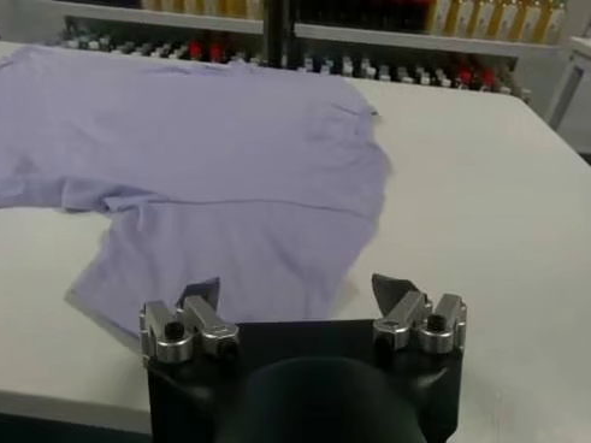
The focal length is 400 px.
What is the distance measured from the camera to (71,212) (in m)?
0.328

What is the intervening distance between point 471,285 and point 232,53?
1.489 meters

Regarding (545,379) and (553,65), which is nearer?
(545,379)

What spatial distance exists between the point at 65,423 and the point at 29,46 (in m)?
0.709

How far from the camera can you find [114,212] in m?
0.331

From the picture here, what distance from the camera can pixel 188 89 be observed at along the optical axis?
0.568m

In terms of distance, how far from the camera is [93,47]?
4.770ft

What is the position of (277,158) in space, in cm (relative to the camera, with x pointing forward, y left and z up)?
(42.3, 1.9, 6.6)

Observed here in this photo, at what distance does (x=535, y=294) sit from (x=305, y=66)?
1.371 m

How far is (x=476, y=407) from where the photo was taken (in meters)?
0.211

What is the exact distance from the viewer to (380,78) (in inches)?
55.69

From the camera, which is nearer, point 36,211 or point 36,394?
point 36,394

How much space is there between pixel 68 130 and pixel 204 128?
146mm

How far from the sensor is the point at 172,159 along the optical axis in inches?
16.00

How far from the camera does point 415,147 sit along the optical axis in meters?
0.468

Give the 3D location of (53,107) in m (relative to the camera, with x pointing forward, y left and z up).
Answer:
(0.492, 0.295, 0.138)

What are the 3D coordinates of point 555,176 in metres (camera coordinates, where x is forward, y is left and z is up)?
(0.432, -0.288, 0.050)

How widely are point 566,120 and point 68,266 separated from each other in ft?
8.047

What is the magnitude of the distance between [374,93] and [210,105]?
0.254 meters

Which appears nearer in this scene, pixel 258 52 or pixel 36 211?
pixel 36 211

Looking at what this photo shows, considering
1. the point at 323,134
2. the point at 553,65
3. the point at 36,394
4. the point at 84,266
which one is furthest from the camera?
the point at 553,65

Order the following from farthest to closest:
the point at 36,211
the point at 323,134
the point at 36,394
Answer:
the point at 323,134 → the point at 36,211 → the point at 36,394

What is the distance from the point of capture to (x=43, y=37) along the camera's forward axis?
1.599 meters
